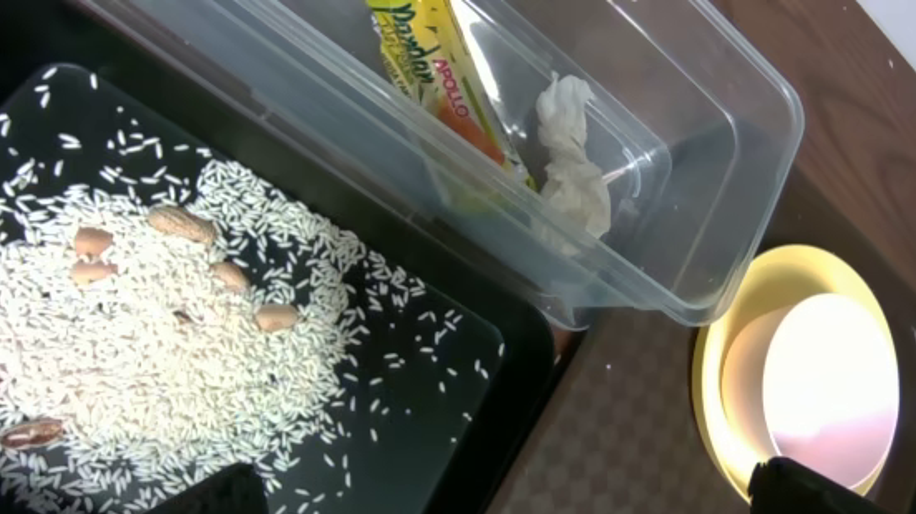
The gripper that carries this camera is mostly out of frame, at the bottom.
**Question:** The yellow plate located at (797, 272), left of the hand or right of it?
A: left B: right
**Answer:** B: right

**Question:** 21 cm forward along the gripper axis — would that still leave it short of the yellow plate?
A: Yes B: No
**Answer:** A: Yes

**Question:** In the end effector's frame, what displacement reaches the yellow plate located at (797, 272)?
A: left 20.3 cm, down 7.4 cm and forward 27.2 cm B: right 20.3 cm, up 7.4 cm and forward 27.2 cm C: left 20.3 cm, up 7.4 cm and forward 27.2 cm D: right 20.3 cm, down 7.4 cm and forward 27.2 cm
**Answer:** D: right 20.3 cm, down 7.4 cm and forward 27.2 cm

